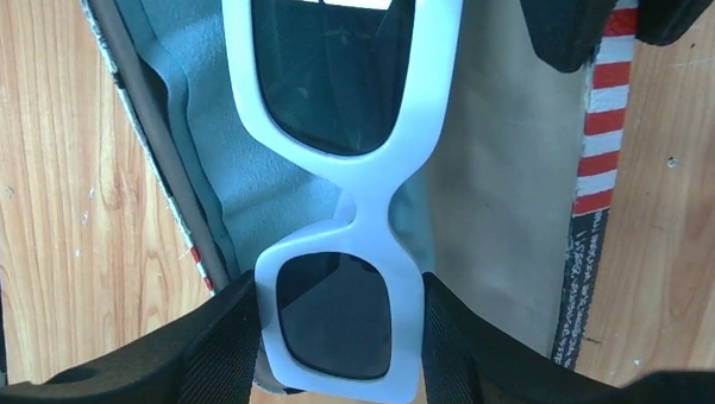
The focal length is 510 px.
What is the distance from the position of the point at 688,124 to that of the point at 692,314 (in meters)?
0.063

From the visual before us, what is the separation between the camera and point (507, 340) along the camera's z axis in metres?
0.094

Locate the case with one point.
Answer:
(601, 114)

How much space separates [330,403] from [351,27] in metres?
0.154

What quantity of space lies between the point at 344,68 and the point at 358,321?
6.1 cm

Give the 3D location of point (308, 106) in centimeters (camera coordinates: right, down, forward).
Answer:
(-1.0, -2.0, 10.7)

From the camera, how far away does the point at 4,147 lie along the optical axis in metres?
0.206

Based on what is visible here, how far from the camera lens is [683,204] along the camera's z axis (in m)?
0.160

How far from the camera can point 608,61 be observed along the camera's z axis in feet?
0.248

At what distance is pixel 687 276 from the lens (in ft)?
0.539

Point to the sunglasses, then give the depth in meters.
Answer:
(375, 200), 0.110 meters

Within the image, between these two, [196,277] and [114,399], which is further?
[196,277]

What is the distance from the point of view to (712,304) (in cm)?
16.5

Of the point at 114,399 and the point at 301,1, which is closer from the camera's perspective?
the point at 114,399

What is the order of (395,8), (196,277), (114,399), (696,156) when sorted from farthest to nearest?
(196,277) → (696,156) → (395,8) → (114,399)

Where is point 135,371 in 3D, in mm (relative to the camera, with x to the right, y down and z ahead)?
(-34, 26, 76)

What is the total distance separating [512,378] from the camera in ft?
0.245

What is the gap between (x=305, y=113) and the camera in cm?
10.7

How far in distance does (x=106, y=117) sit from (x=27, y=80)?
0.035 metres

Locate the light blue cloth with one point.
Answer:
(176, 67)
